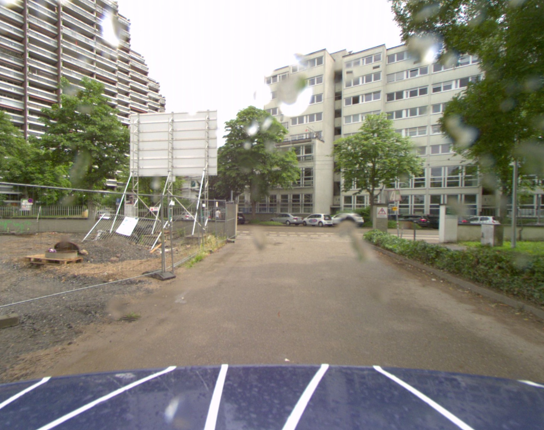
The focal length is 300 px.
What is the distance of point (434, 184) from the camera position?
146 feet

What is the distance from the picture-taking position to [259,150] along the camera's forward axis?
32.5m

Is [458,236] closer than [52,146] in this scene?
Yes

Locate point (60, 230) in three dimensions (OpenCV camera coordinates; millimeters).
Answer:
(-12782, 925, 16082)

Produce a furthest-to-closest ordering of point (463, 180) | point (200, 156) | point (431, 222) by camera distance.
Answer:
point (463, 180)
point (431, 222)
point (200, 156)

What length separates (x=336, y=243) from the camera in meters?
16.6

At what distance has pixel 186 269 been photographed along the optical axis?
8233 millimetres

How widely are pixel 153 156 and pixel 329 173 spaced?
115 ft

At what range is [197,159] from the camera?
1549cm

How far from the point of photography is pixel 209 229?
1581 centimetres

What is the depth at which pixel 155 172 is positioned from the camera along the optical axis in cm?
1556

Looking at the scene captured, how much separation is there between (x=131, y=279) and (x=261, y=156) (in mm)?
27621

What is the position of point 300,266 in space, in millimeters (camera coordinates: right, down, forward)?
(771, 1557, 9264)

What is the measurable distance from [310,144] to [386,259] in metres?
34.6

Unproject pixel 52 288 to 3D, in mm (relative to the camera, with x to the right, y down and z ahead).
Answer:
(-4865, 1623, 5851)

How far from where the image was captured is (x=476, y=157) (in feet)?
33.4

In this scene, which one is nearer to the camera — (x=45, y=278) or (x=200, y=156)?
(x=45, y=278)

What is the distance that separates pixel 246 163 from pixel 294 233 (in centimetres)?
1424

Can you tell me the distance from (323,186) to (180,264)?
38.7 meters

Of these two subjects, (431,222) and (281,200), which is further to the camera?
(281,200)

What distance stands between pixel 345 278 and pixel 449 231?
32.7 feet

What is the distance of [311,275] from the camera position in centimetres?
796

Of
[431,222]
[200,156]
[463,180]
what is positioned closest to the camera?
[200,156]
